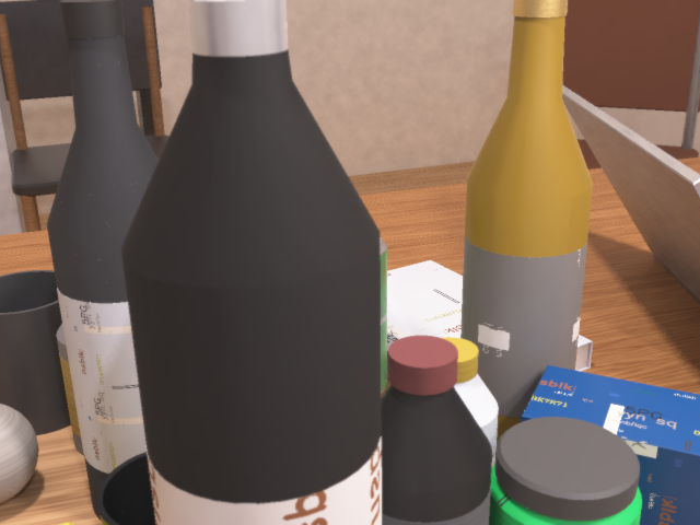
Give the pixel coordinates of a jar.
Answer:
[563, 476]

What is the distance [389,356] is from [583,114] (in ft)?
1.57

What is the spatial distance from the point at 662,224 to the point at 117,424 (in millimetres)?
486

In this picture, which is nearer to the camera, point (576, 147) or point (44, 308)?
point (576, 147)

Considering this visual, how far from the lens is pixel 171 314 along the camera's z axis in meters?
0.25

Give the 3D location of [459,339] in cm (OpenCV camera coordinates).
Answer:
(6.2, 4.4, 46.2)

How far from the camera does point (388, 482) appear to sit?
13.59 inches

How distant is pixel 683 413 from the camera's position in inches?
17.81

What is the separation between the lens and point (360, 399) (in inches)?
10.86

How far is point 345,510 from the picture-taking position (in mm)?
284

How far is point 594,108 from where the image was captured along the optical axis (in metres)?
0.71

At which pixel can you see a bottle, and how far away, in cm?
(526,222), 47.6 cm

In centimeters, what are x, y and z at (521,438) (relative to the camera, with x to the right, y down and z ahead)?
(8.3, 8.5, 39.8)

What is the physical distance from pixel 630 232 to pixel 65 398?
0.67m

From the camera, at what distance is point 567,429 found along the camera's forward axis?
0.41 m

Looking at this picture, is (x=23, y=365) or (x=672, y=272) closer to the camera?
(x=23, y=365)

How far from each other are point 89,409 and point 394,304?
0.33m

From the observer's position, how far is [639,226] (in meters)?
0.86

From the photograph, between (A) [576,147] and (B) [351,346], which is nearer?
(B) [351,346]
